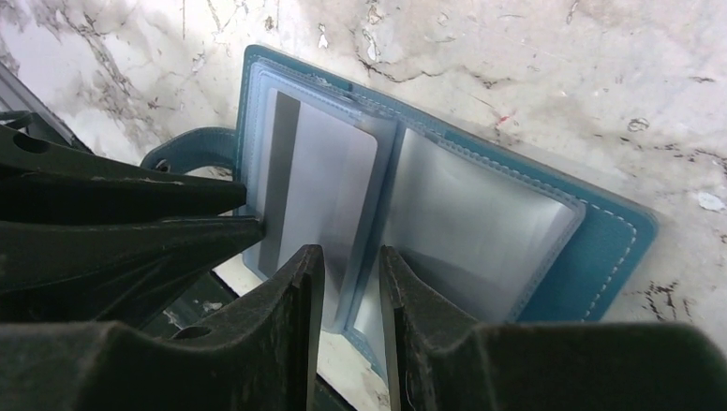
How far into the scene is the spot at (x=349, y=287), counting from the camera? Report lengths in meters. 0.161 m
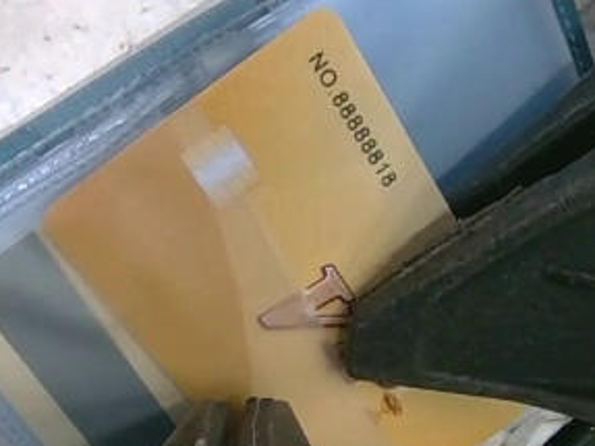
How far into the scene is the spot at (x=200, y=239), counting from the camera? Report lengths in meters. 0.143 m
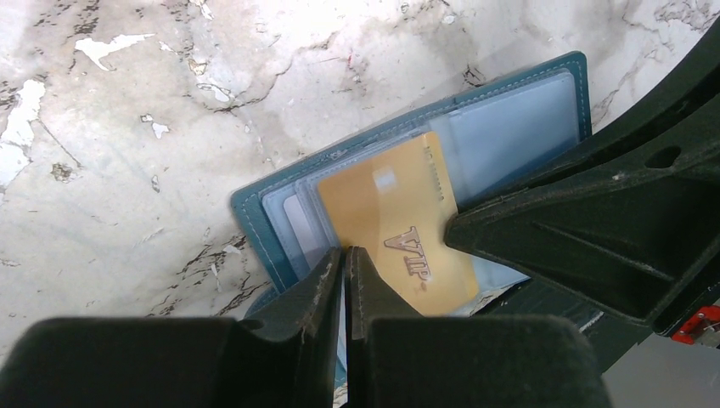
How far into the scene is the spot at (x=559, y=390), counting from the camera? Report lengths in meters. 0.030 m
